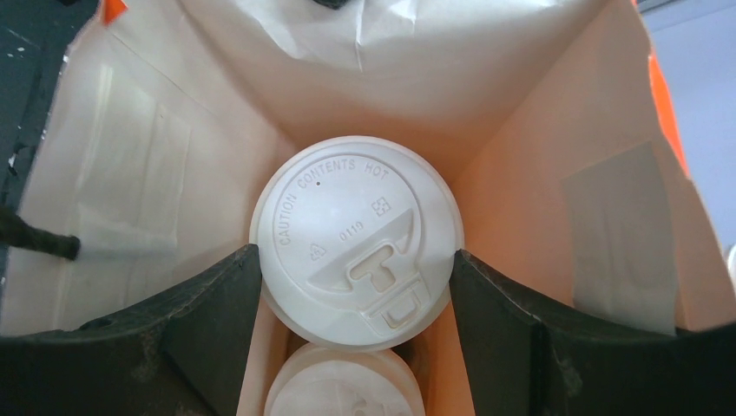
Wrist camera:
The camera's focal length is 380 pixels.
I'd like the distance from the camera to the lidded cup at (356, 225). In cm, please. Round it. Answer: 14 cm
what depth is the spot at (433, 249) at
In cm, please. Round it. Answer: 14 cm
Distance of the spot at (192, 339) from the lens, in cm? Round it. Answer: 9 cm
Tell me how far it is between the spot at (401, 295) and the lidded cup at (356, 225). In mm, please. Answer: 31 mm
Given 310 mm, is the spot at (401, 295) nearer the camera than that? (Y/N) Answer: Y
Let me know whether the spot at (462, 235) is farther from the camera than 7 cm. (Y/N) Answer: Y
